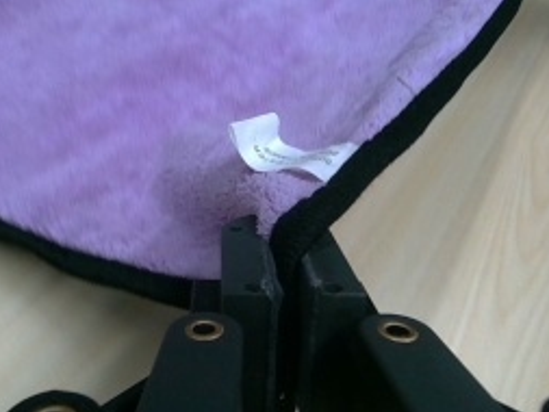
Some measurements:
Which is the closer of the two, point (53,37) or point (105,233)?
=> point (105,233)
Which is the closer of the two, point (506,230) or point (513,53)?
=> point (506,230)
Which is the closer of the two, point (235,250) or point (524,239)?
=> point (235,250)
